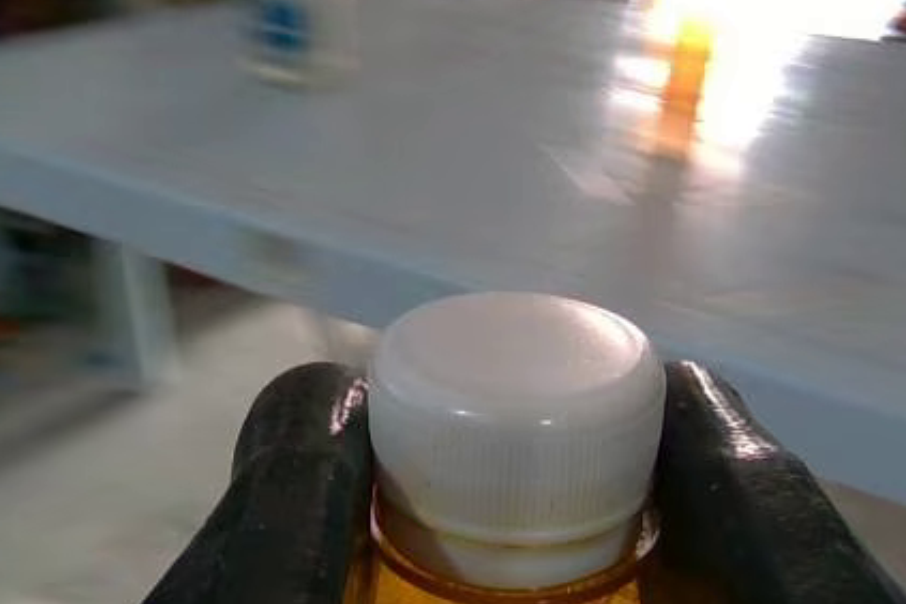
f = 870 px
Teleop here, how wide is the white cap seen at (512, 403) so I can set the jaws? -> About 26 millimetres.
